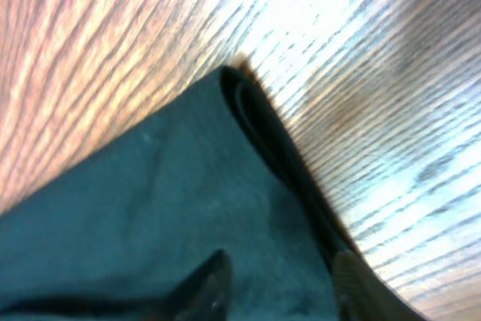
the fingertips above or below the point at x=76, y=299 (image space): above
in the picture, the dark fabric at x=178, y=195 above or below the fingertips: above
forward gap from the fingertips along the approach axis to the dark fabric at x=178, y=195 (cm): 6.2
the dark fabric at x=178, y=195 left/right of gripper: left
